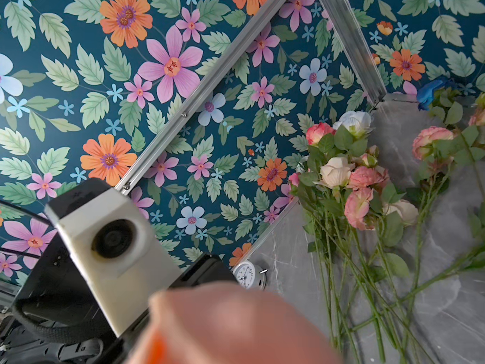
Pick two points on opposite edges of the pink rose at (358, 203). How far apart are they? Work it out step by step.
True span ≈ 7.2 cm
Edge pixels: (356, 228), (360, 189)
Apparent span = sqrt((360 - 356)^2 + (228 - 189)^2) = 39 px
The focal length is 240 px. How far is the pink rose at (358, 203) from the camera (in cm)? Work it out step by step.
Depth = focal length * true span / apparent span = 240 * 7.2 / 39 = 44.3 cm
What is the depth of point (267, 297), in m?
0.101
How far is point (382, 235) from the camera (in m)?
0.439
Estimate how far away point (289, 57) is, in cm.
60.9
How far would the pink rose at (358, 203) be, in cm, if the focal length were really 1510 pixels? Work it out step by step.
Depth = focal length * true span / apparent span = 1510 * 7.2 / 39 = 278.8 cm
